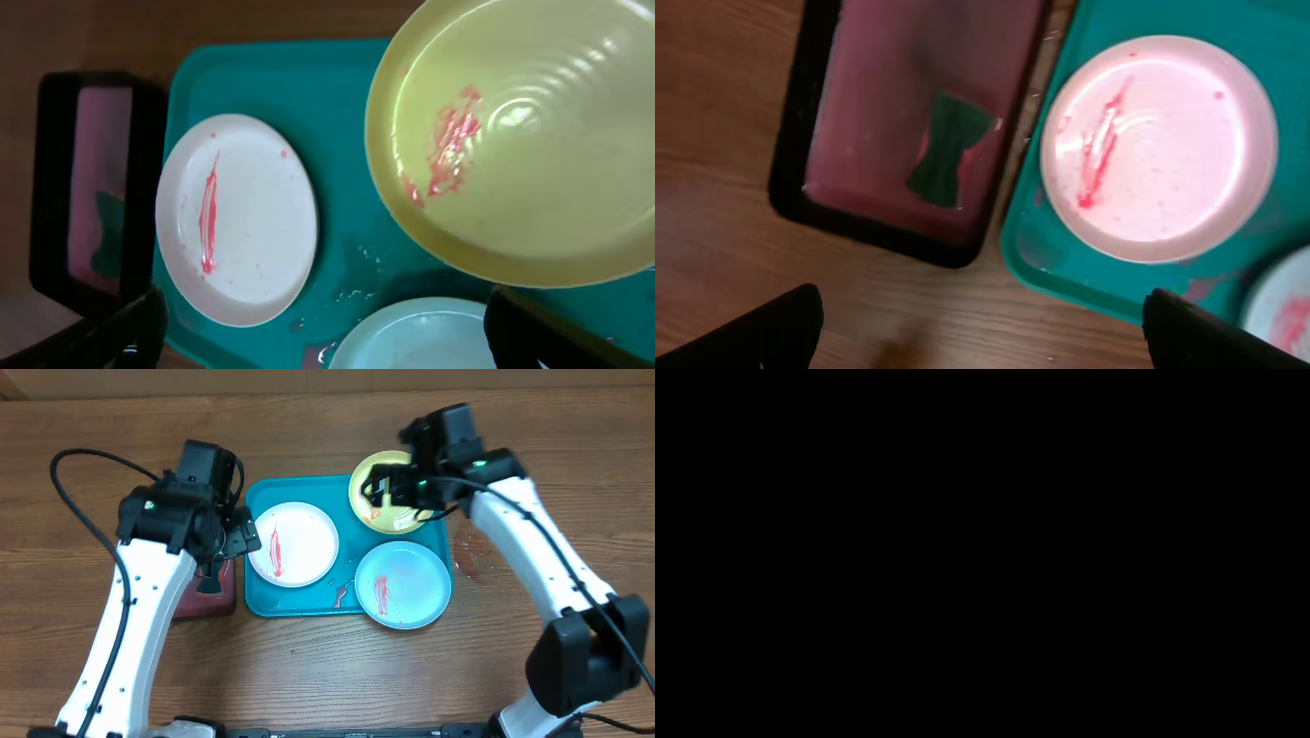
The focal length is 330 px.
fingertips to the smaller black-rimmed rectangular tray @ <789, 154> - 26 centimetres
